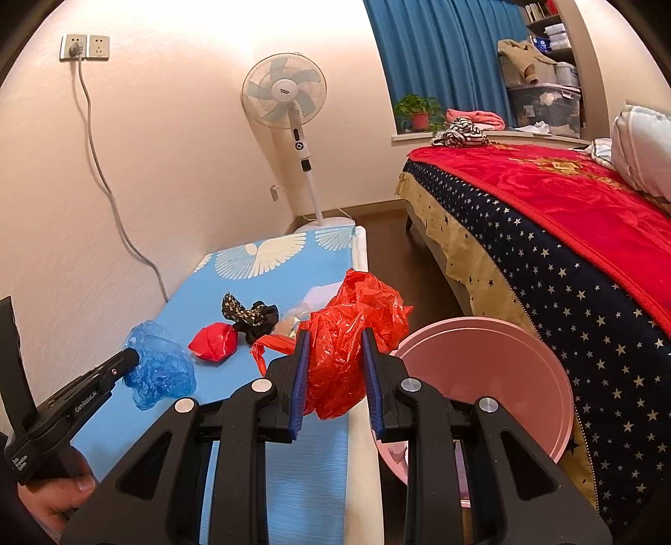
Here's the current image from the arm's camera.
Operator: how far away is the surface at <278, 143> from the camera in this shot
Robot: 57.7 in, roughly.
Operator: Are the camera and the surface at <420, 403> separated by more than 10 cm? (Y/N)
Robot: N
